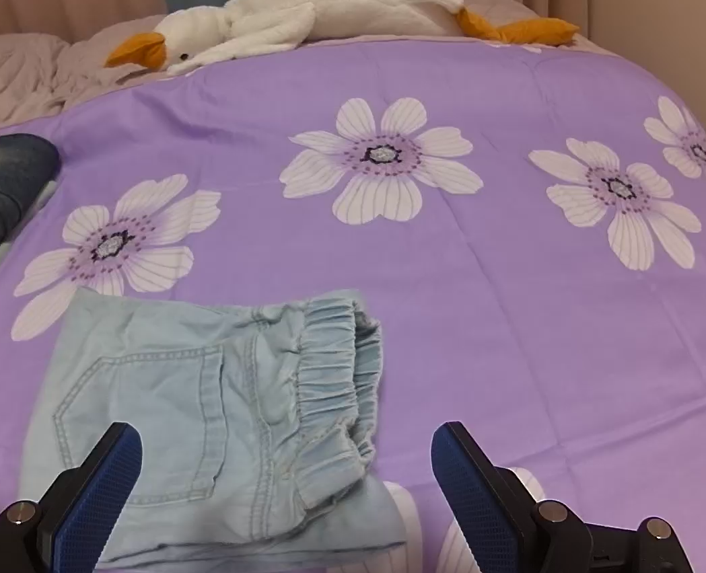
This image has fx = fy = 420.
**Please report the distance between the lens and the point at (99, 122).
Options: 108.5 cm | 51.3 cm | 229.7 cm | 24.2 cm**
51.3 cm

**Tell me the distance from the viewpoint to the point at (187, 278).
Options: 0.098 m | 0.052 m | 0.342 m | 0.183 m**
0.342 m

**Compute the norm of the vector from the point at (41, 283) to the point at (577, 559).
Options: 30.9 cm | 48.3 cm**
48.3 cm

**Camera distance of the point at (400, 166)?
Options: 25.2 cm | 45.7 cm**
45.7 cm

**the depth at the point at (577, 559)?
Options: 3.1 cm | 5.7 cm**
5.7 cm

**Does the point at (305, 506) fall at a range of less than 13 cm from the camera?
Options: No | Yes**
No

